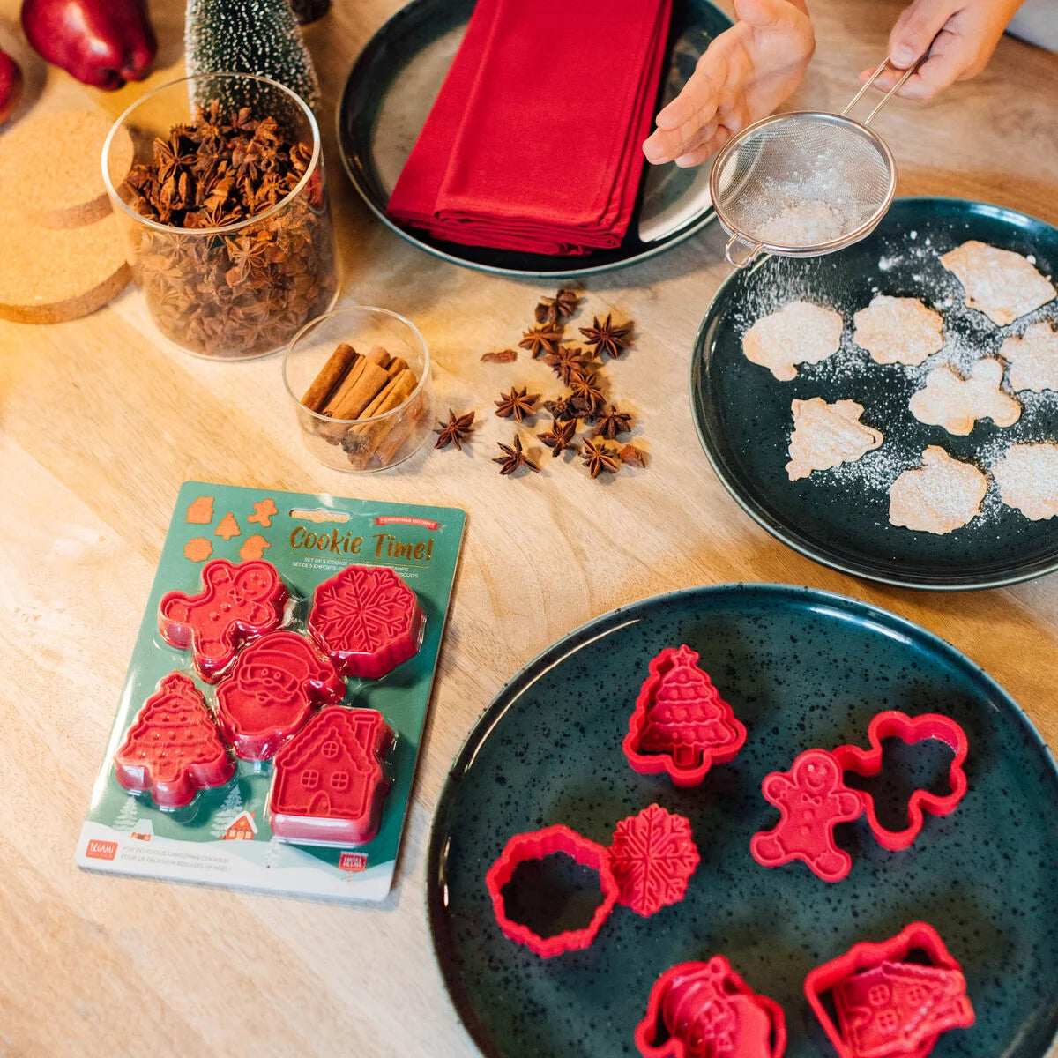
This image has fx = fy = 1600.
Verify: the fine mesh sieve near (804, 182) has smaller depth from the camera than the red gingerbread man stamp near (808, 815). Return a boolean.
false
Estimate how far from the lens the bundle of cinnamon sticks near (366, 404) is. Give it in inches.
29.8 inches
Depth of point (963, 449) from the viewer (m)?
0.739 metres
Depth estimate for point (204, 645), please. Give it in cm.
71.0 centimetres
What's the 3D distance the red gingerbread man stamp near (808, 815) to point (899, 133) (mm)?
377 millimetres
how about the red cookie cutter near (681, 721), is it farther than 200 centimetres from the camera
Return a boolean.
false
